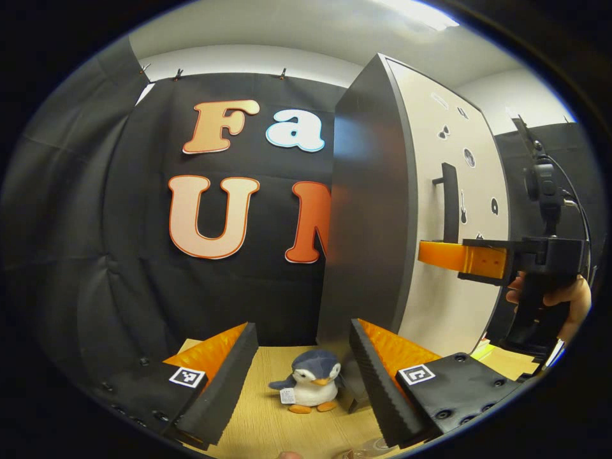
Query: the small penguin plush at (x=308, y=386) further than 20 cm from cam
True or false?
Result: true
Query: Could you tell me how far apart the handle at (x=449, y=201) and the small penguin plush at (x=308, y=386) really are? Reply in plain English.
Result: I get 45.5 cm.
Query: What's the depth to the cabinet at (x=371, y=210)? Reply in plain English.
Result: About 35.5 cm from the camera.
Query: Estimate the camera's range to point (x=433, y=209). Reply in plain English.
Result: It's about 25.4 cm away.
